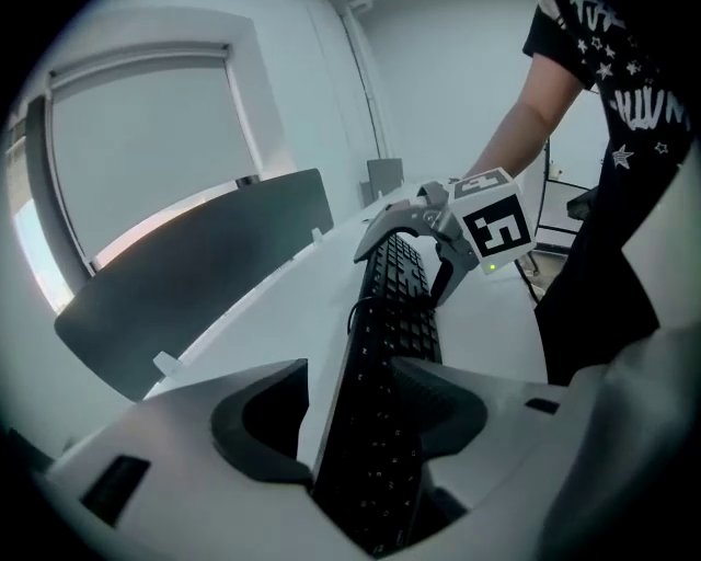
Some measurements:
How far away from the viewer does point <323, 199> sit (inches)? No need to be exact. 22 inches
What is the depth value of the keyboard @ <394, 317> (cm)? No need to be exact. 17 centimetres
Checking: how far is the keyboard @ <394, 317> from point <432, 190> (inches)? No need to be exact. 6 inches
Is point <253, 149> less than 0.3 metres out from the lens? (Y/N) N
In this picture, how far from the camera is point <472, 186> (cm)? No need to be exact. 12 centimetres
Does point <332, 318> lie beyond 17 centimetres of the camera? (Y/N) Y
